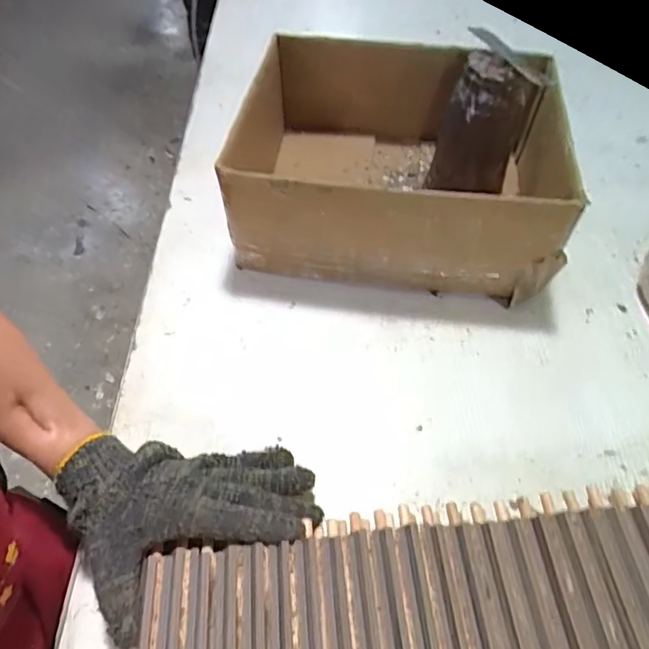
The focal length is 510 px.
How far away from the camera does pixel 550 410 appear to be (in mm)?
454

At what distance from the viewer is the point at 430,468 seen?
16.72 inches

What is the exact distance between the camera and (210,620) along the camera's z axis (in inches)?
12.62

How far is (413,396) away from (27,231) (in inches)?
66.35

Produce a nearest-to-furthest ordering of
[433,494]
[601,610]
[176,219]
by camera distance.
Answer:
[601,610] → [433,494] → [176,219]

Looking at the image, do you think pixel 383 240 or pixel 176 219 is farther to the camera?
pixel 176 219

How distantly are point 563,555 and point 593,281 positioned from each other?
1.009 feet

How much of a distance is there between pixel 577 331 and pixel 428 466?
8.28 inches

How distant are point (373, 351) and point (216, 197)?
10.23 inches

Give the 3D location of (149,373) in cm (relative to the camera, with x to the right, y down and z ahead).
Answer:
(-16.3, 4.5, 48.1)

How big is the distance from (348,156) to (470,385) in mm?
326

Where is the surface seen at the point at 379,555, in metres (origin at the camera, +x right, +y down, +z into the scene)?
(0.036, 0.153, 0.340)

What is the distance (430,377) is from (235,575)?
23.9cm

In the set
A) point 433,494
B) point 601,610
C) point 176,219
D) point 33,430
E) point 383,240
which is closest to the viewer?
point 601,610

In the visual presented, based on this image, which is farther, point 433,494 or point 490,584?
point 433,494

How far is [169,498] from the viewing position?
347 mm

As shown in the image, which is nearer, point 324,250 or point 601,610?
point 601,610

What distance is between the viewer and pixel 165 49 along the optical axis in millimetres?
1989

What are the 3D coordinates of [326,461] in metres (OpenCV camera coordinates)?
(0.002, 0.112, 0.419)

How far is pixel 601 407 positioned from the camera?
45.6 cm

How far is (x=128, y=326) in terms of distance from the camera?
1.528 metres

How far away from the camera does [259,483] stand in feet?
1.259

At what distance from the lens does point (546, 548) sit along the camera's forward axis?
0.341m
